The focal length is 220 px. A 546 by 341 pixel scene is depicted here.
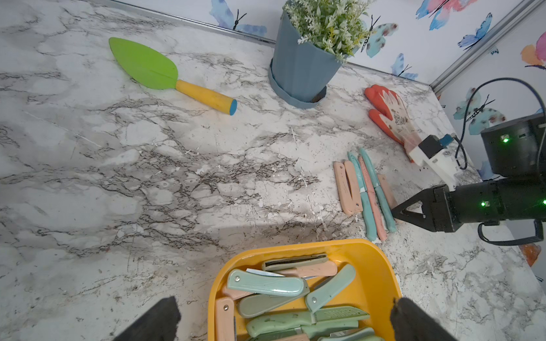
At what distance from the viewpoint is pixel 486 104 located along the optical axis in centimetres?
67.0

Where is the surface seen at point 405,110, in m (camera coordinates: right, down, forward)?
(0.362, -0.152, 0.594)

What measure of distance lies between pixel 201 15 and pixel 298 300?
555 millimetres

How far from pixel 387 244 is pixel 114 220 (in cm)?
42.6

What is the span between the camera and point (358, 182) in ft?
1.407

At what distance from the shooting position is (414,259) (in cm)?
40.0

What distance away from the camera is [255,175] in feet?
1.188

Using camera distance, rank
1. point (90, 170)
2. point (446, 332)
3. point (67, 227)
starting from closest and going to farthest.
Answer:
point (446, 332), point (67, 227), point (90, 170)

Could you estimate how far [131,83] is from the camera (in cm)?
35.7

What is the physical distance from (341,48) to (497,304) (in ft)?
1.876

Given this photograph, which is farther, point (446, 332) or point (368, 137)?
point (368, 137)

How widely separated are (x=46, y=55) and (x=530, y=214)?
664 millimetres

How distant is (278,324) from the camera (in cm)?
25.7

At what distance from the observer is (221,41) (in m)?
0.476

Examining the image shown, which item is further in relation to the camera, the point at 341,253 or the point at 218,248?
the point at 341,253

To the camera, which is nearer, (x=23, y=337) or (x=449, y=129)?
(x=23, y=337)

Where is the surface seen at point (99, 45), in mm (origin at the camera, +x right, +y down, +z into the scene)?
(-272, -183, 368)

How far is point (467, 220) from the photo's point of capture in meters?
0.303

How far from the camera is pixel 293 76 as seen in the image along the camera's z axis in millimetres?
412

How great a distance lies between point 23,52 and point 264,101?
34.4 cm

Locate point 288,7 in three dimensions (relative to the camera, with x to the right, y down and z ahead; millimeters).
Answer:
(26, -243, 364)

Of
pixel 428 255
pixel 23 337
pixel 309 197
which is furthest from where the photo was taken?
pixel 428 255

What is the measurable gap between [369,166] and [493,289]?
367 millimetres
